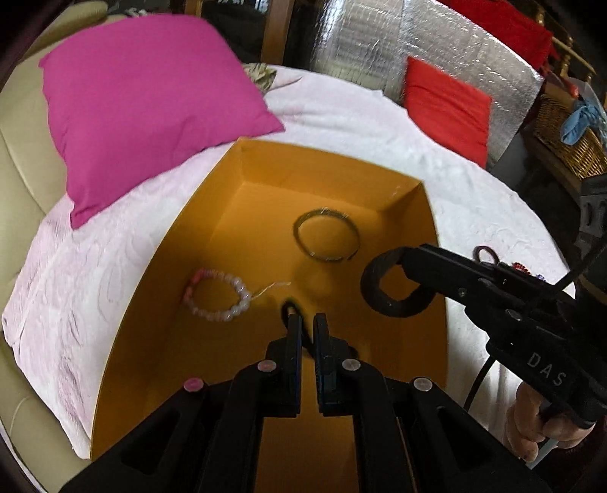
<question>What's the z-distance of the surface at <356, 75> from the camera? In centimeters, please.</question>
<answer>72.3</answer>
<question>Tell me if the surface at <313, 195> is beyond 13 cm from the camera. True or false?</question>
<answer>True.</answer>
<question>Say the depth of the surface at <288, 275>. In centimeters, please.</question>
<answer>19.5</answer>
